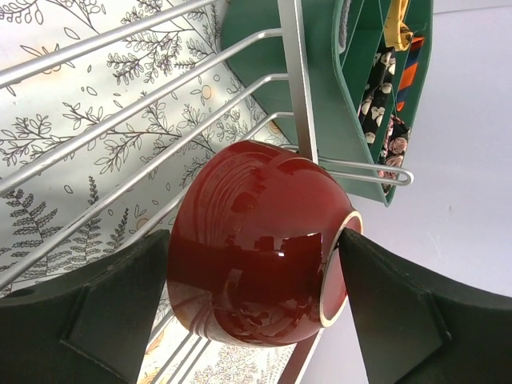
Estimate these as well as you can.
**From fingertips to the rack at [286, 34], what's the distance? (in metres) Round it. Just the number.**
0.10

**From the tips of the fingers, how far is it to the glossy red bowl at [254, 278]? (in metres) Round it. Just the number.**
0.04

